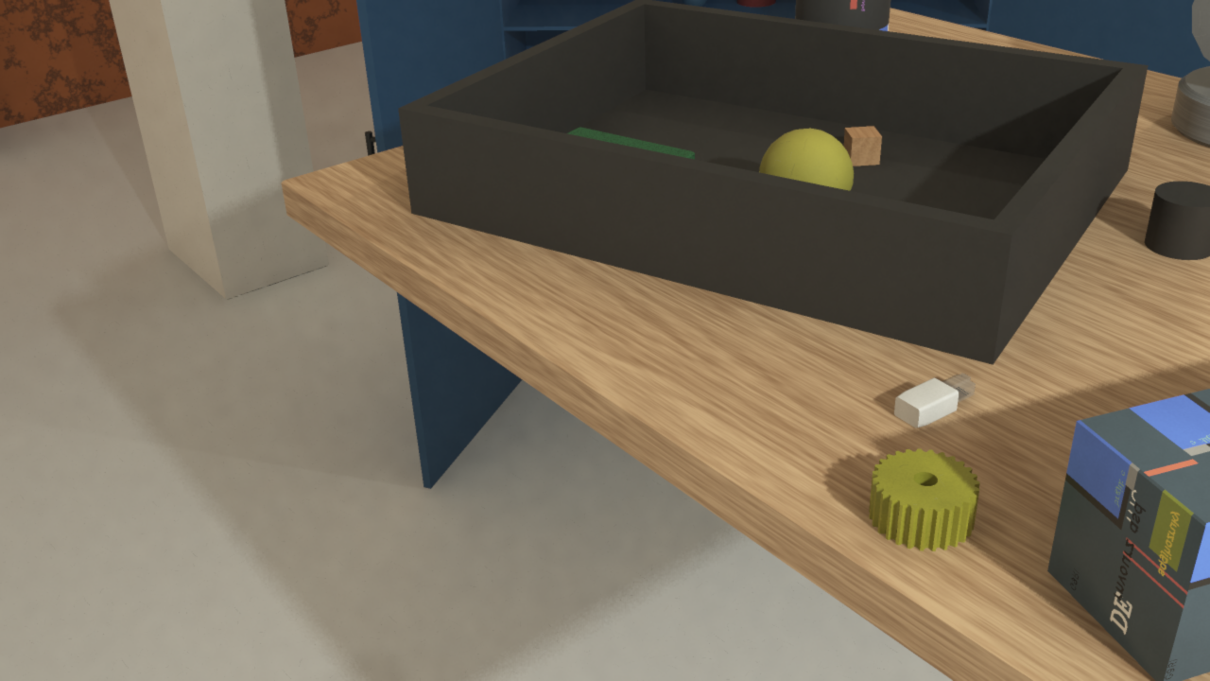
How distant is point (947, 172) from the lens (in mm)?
849

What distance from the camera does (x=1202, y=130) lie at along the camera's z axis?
0.875 meters

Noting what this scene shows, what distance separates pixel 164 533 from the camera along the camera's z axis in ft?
6.449

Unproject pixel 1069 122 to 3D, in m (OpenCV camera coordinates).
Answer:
(0.323, -0.152, 0.843)

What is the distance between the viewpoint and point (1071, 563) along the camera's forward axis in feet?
1.570

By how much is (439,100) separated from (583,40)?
172 mm

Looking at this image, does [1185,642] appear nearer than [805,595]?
Yes

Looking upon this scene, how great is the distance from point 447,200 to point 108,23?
3417mm

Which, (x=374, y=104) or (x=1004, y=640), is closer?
(x=1004, y=640)

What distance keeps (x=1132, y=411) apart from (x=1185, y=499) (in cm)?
5.4

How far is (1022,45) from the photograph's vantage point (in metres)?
1.102

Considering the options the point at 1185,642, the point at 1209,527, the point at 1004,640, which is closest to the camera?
the point at 1209,527

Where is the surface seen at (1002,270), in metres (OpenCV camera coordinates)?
(0.199, -0.035, 0.608)

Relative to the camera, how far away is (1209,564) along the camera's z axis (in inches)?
16.27

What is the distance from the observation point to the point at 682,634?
1728 millimetres

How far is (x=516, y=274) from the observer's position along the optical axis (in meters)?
0.744

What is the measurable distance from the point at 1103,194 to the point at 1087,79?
0.291 ft
